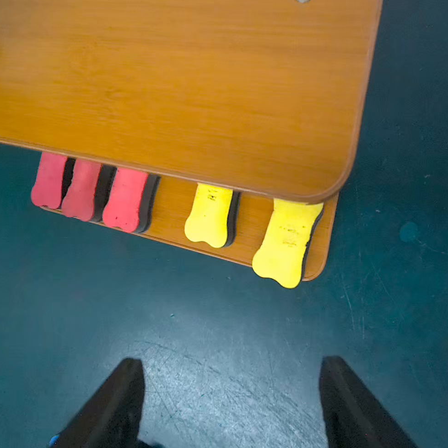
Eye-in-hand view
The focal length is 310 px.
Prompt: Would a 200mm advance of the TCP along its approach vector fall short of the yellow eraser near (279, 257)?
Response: no

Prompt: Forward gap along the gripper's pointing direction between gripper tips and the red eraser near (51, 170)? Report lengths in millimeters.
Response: 221

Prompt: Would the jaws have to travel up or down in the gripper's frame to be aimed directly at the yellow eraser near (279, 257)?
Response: down

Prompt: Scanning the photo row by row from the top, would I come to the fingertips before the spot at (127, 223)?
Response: no

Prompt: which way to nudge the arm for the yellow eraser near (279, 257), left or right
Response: right

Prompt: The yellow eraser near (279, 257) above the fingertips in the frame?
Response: yes

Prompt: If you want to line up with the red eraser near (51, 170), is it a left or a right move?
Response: left

